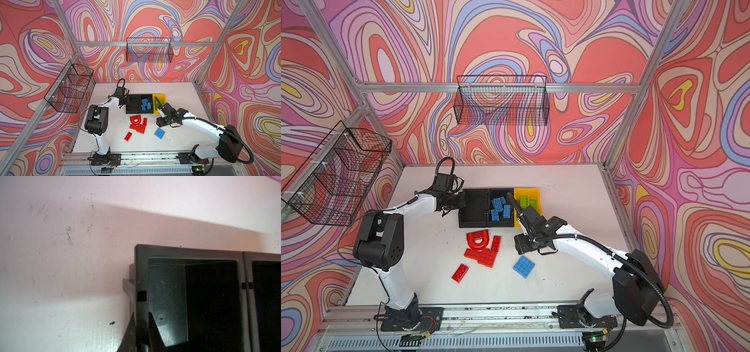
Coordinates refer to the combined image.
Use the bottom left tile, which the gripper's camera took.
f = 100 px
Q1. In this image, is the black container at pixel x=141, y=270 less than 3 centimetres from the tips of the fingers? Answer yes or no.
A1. no

